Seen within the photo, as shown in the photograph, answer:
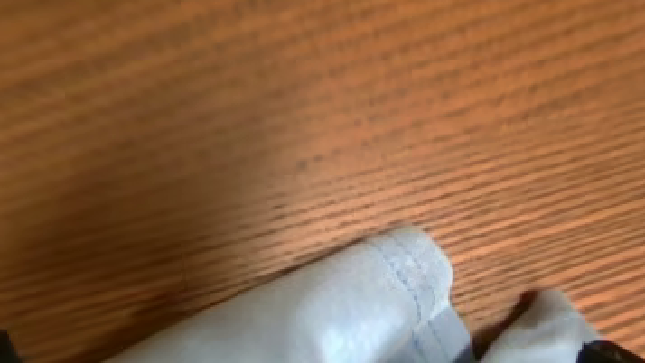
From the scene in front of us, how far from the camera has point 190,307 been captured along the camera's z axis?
0.168 m

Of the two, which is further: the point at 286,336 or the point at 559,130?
the point at 559,130

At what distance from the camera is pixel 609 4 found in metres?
0.204

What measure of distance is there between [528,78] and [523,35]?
0.015 metres

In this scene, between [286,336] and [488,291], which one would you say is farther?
[488,291]

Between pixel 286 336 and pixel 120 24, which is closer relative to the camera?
pixel 286 336

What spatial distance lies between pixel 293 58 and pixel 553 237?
0.099 metres

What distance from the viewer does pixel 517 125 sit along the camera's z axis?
19.1 cm

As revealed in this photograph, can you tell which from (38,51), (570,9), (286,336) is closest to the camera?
(286,336)

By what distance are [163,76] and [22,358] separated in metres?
0.090

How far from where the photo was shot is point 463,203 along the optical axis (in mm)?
184

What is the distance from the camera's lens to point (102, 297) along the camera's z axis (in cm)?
16.6

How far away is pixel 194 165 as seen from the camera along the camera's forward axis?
17.6 cm

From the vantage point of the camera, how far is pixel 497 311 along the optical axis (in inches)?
7.07

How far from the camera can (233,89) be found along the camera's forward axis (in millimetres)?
182

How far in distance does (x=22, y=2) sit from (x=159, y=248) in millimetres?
90

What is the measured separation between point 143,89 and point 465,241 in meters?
0.109

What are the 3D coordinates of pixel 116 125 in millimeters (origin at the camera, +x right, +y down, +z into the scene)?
(-63, -17, 175)

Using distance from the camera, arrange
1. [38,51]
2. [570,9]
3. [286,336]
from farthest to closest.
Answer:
[570,9]
[38,51]
[286,336]

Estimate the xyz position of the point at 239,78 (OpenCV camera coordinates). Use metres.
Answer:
(-0.026, -0.033, 0.183)

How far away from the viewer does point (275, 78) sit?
0.605 ft

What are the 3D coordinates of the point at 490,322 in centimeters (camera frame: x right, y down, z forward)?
(5.0, 4.2, 17.8)

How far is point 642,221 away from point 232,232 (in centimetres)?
12.9
